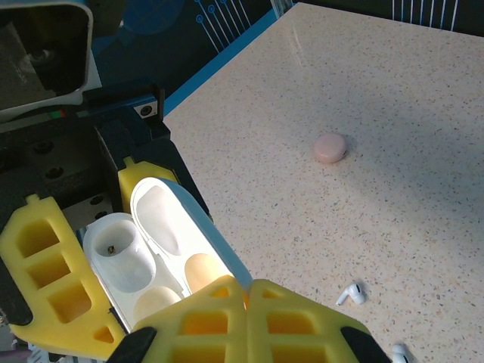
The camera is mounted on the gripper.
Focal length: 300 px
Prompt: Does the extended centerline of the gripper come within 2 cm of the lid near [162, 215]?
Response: No

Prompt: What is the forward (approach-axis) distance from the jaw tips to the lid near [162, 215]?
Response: 2.0 cm

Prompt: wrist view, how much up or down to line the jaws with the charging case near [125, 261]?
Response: Up: 0.4 cm

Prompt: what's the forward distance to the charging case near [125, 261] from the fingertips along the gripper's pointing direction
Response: 1.1 cm

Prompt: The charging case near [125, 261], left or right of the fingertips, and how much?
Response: Left: 4.2 cm

